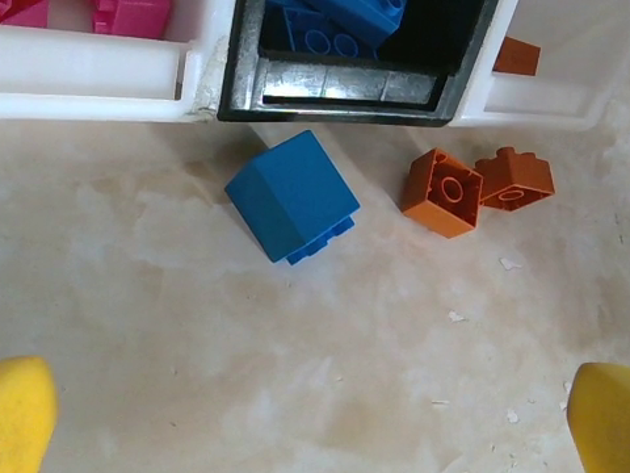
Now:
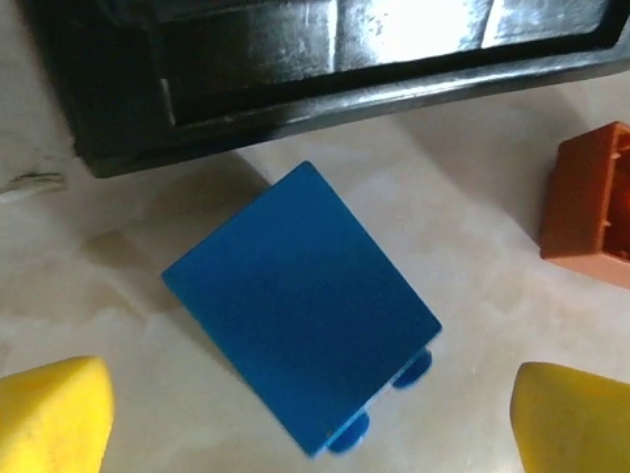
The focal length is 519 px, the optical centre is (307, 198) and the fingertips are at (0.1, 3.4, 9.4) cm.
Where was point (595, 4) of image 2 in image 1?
[426, 92]
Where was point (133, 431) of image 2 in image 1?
[202, 258]
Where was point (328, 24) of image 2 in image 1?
[321, 77]
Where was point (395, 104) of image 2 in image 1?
[343, 117]
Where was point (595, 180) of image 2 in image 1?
[426, 171]
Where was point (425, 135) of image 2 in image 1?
[349, 149]
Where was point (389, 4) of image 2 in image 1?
[345, 74]
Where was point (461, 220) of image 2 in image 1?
[364, 190]
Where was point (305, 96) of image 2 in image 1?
[307, 103]
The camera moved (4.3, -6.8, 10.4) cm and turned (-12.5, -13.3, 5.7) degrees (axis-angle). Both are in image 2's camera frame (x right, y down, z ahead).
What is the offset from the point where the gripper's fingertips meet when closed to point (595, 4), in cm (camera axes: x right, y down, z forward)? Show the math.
Match in image 1: (426, 92)
Lens distortion: small
With the camera's turn undone = (426, 92) rotated by (12.5, 13.3, -5.7) degrees = (559, -70)
Disparity in y = -70 − 4 = -74 px
Pixels from centre = -70 − 198 = -268 px
Depth = (focal length × move down − pixels from centre × move ahead) ÷ disparity = (519 × (-6.8) − (-268) × 10.4) ÷ (-74) = (-3529.2 − (-2787.2)) ÷ (-74) = -742 ÷ (-74) = 10.0 cm
Right of the camera = (x − centre x) × depth ÷ focal length = (595 − 307) × 10.0 ÷ 519 = 5.5 cm
Down from the camera = (y − centre y) × depth ÷ focal length = (4 − 198) × 10.0 ÷ 519 = -3.7 cm
From the fingertips = (right, down, depth) − fingertips = (5.5, -3.7, 10.0) − (0.1, 3.4, 9.4) = (5.4, -7.1, 0.6) cm
Would the fingertips close on that exact spot? no
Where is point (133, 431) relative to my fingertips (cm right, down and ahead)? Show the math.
Match in image 1: (202, 258)
Lens distortion: small
With the camera's turn undone = (202, 258) rotated by (12.5, 13.3, -5.7) degrees = (325, 148)
Disparity in y = 148 − 431 = -283 px
Pixels from centre = 148 − 198 = -50 px
Depth = (focal length × move down − pixels from centre × move ahead) ÷ disparity = (519 × (-6.8) − (-50) × 10.4) ÷ (-283) = (-3529.2 − (-520)) ÷ (-283) = -3009.2 ÷ (-283) = 10.6 cm
Right of the camera = (x − centre x) × depth ÷ focal length = (133 − 307) × 10.6 ÷ 519 = -3.6 cm
Down from the camera = (y − centre y) × depth ÷ focal length = (431 − 198) × 10.6 ÷ 519 = 4.8 cm
From the fingertips = (right, down, depth) − fingertips = (-3.6, 4.8, 10.6) − (0.1, 3.4, 9.4) = (-3.7, 1.4, 1.2) cm
Would the fingertips close on that exact spot? maybe
